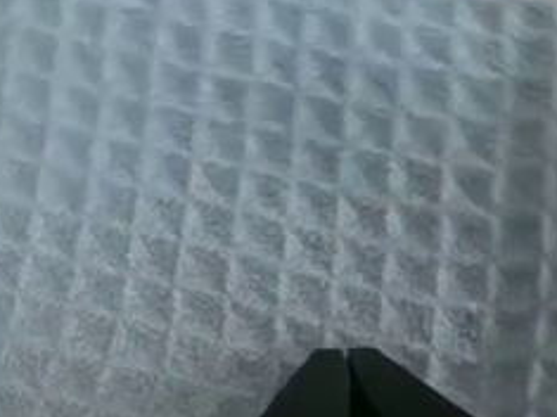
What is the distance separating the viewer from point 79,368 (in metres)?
0.115

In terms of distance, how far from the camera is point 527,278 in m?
0.119

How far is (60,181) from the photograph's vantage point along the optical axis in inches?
4.91

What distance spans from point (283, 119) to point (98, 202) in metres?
0.033

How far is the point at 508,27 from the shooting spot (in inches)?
5.16

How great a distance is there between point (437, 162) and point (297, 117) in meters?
0.024

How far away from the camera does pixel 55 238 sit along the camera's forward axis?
0.400 ft

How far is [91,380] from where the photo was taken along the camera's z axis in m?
0.114

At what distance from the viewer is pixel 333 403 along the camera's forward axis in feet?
0.274

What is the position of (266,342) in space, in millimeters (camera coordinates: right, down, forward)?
(-2, 20, 116)

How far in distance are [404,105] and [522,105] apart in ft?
0.063

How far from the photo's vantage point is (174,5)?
0.440 ft

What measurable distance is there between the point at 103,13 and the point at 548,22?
0.076 meters

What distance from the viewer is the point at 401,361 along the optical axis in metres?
0.115

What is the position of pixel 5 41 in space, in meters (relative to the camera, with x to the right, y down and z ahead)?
(-0.047, -0.028, 0.133)

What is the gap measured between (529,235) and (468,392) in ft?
0.087

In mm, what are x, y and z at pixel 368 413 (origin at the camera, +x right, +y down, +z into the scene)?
(10, 23, 83)

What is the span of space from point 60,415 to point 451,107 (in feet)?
0.257
